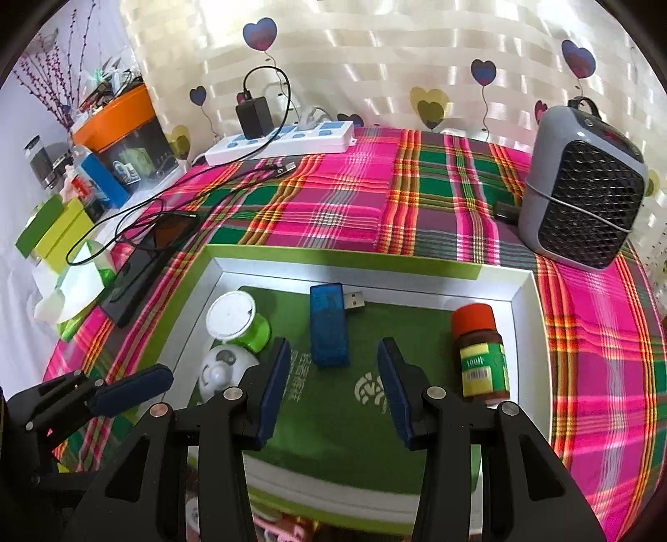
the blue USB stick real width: 21 millimeters
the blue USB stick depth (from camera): 141 millimeters
